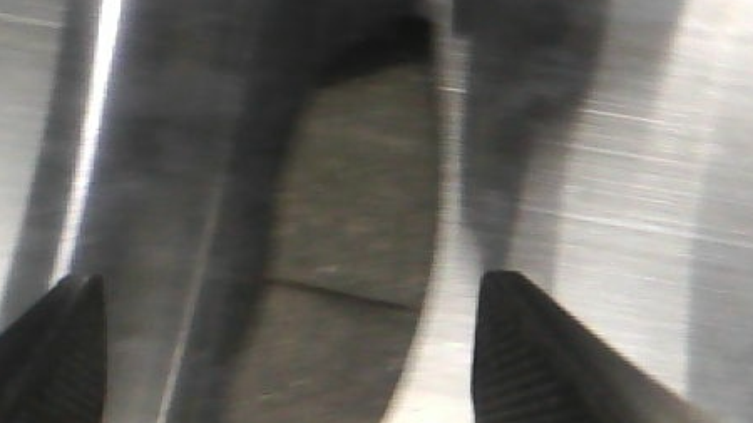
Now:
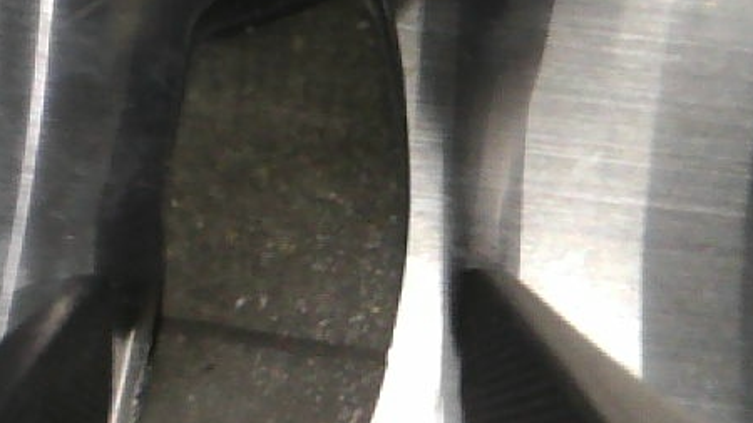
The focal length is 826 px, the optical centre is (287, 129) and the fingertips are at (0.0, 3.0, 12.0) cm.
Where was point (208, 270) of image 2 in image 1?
[304, 244]
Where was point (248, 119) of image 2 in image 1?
[343, 139]
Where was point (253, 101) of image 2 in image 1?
[347, 127]
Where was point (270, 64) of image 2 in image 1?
[362, 103]
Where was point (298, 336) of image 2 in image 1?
[372, 297]
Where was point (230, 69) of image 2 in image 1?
[334, 105]
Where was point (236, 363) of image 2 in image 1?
[323, 312]
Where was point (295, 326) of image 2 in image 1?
[370, 289]
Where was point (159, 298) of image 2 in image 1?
[267, 265]
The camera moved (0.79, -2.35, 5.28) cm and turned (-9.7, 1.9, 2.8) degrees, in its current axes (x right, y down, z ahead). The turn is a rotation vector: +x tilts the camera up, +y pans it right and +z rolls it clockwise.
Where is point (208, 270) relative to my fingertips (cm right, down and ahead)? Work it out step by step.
Same point in image 1: (304, 244)
Lens distortion: small
Corrected for the turn = (304, 244) rotated by (9.7, -1.9, -2.8) degrees = (279, 103)
Shift in y = 103 − 270 = -167 px
Pixels from centre = 103 − 129 = -26 px
Depth = (focal length × move down − pixels from centre × move ahead) ÷ shift = (826 × (-2.35) − (-26) × 5.28) ÷ (-167) = (-1941.1 − (-137.28)) ÷ (-167) = -1803.82 ÷ (-167) = 10.8 cm
Right of the camera = (x − centre x) × depth ÷ focal length = (208 − 287) × 10.8 ÷ 826 = -1.0 cm
Down from the camera = (y − centre y) × depth ÷ focal length = (270 − 129) × 10.8 ÷ 826 = 1.8 cm
Offset = (right, down, depth) − fingertips = (-1.0, 1.8, 10.8) − (0.0, 3.0, 12.0) = (-1.0, -1.2, -1.2) cm
Between the fingers? maybe
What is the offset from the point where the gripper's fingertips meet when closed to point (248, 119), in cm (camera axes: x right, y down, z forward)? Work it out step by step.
Same point in image 1: (343, 139)
Lens distortion: small
Corrected for the turn = (343, 139) rotated by (9.7, -1.9, -2.8) degrees = (313, -4)
Shift in y = -4 − 119 = -123 px
Pixels from centre = -4 − 129 = -133 px
Depth = (focal length × move down − pixels from centre × move ahead) ÷ shift = (826 × (-2.35) − (-133) × 5.28) ÷ (-123) = (-1941.1 − (-702.24)) ÷ (-123) = -1238.86 ÷ (-123) = 10.1 cm
Right of the camera = (x − centre x) × depth ÷ focal length = (248 − 287) × 10.1 ÷ 826 = -0.5 cm
Down from the camera = (y − centre y) × depth ÷ focal length = (119 − 129) × 10.1 ÷ 826 = -0.1 cm
Offset = (right, down, depth) − fingertips = (-0.5, -0.1, 10.1) − (0.0, 3.0, 12.0) = (-0.5, -3.1, -1.9) cm
Between the fingers? no
